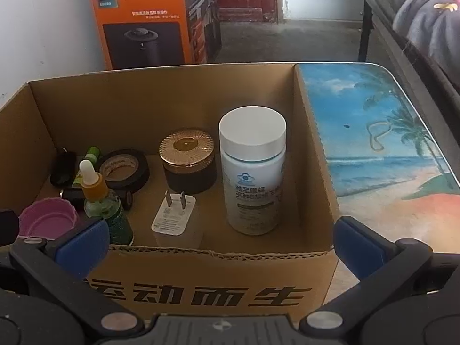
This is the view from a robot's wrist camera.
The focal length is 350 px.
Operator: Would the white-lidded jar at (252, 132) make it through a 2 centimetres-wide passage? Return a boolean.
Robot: false
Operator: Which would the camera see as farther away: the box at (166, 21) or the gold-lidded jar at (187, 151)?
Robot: the box
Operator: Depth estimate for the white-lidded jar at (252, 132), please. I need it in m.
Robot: ~0.257 metres
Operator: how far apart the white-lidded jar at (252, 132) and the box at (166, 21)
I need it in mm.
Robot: ~1168 millimetres
